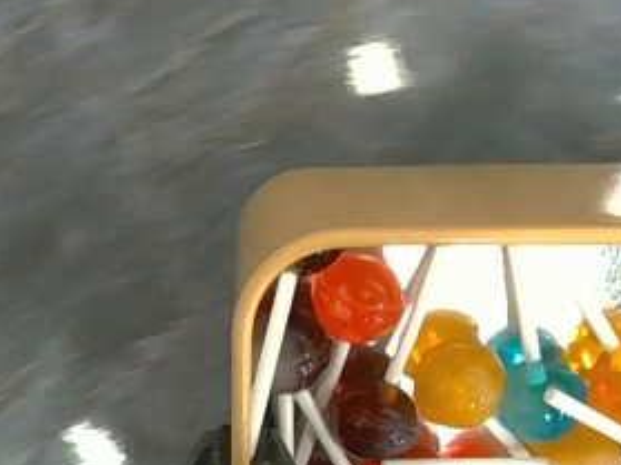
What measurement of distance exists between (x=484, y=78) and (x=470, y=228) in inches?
3.35

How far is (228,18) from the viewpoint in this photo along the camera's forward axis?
0.169 meters

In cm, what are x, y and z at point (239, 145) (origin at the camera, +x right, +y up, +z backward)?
(-1.4, 1.7, -17.5)

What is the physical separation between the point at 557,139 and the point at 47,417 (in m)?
0.123

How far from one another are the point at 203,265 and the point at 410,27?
63mm

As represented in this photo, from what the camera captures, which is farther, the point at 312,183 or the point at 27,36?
the point at 27,36

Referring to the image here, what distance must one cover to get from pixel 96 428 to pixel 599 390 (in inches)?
3.97

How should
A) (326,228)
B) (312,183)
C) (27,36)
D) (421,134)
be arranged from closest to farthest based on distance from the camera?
(326,228), (312,183), (27,36), (421,134)

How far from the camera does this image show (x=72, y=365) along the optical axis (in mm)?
174

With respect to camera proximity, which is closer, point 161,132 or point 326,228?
point 326,228

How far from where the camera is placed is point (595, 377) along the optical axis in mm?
165

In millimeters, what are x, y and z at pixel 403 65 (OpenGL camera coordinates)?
(18, 33, -181)

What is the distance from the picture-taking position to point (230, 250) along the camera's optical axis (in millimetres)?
179

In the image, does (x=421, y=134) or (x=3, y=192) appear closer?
(x=3, y=192)

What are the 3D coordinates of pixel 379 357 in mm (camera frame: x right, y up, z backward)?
(13, -23, -163)

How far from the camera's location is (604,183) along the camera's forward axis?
0.133 meters

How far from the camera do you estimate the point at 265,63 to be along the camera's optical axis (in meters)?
0.173

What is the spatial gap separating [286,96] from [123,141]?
0.033m

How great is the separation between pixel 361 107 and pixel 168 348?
2.48 inches

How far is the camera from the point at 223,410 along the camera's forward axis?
0.186 m

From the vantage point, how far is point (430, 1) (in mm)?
180

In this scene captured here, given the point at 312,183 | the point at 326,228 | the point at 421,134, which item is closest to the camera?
the point at 326,228

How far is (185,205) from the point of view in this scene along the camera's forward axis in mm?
174
